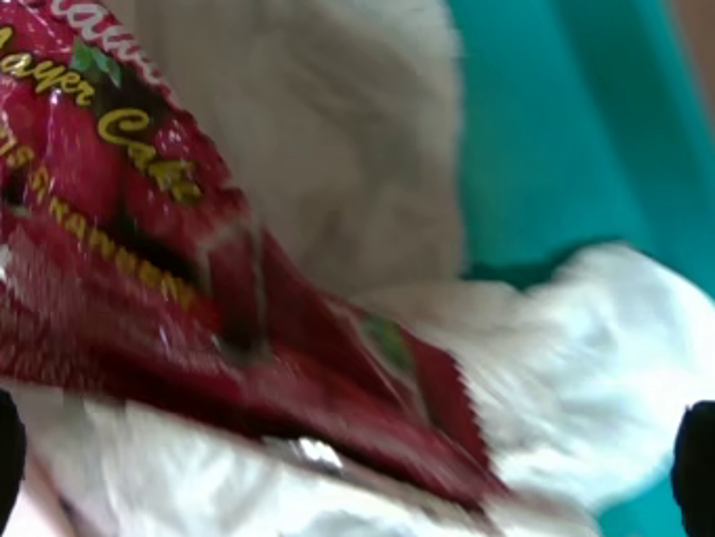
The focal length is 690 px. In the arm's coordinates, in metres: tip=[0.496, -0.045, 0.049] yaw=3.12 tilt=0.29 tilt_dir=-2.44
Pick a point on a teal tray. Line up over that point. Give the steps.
Teal tray: at (589, 156)
Spot straight below the gripper: (338, 408)
Gap right in the picture ≈ 0.064 m
Gap up in the picture ≈ 0.026 m
Picture right, in the arm's axes = (cos(yaw), sin(yaw)) = (cos(3.12), sin(3.12)) = (-1.000, 0.022)
Picture up, in the arm's axes = (-sin(yaw), cos(yaw)) = (-0.022, -1.000)
Move = gap right × picture right + gap up × picture up = 0.064 × (-1.000, 0.022) + 0.026 × (-0.022, -1.000) = (-0.065, -0.025) m
New position = tip + move = (0.496, -0.045) + (-0.065, -0.025) = (0.431, -0.070) m
Length of the move = √((-0.065)² + (-0.025)²) = 0.070 m
Lined up to begin with (within 0.02 m)? 0.070 ≥ 0.02, so no
